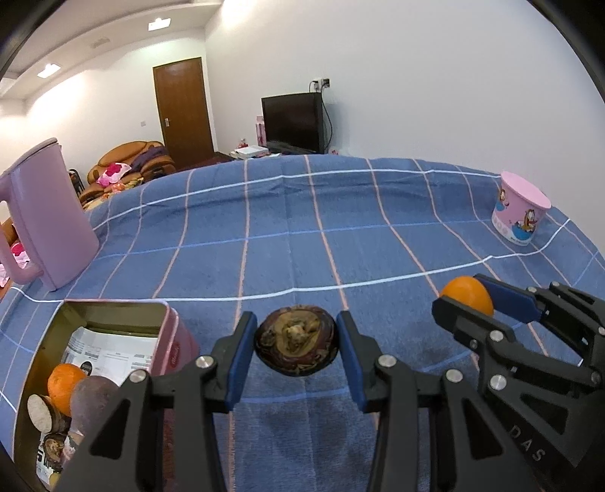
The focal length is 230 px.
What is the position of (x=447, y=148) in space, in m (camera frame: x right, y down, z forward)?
(0.706, -0.511, 0.815)

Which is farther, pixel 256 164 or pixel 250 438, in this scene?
pixel 256 164

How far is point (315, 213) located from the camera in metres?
0.29

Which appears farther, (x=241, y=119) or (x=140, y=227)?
(x=241, y=119)

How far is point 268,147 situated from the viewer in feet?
6.18

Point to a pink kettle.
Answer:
(49,215)

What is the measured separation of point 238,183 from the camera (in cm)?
30.0

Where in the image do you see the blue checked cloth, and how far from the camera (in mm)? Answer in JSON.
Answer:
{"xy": [303, 234], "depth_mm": 266}

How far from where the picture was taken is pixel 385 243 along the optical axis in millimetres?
246

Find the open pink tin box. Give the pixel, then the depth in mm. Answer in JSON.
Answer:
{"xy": [172, 342], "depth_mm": 120}

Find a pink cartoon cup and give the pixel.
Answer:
[520, 214]

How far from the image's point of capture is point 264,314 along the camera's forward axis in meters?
0.18

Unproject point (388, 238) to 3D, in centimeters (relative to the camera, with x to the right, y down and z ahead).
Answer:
(10.8, -2.4, 25.3)

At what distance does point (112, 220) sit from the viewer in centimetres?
30.5

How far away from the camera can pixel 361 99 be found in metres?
1.09

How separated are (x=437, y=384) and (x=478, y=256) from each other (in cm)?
22.8

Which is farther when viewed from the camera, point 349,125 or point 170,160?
point 170,160

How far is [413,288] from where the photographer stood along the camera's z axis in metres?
0.19

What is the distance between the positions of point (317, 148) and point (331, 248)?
1403mm

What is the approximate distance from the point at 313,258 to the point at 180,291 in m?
0.14

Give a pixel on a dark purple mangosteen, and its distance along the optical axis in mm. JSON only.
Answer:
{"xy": [296, 345], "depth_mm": 99}

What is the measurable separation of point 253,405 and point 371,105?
142.1cm
